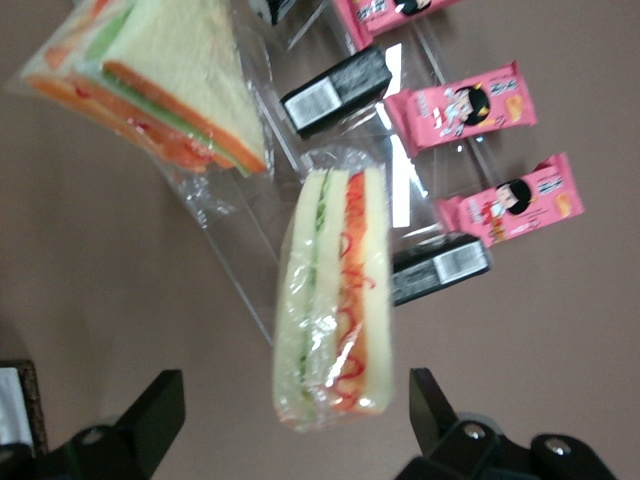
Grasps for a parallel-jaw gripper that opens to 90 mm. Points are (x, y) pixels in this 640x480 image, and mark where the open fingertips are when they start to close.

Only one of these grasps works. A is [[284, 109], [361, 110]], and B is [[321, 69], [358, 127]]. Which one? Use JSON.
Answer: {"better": "B", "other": "finger_hits_object"}

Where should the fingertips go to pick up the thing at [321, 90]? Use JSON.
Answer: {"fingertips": [[316, 69], [353, 135]]}

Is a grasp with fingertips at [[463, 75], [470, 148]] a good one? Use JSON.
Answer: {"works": true}

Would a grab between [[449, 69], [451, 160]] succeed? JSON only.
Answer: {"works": true}

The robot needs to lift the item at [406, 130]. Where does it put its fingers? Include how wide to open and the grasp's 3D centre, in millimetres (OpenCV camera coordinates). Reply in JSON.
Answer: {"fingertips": [[446, 77], [463, 151]], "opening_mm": 69, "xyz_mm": [119, -115, 351]}

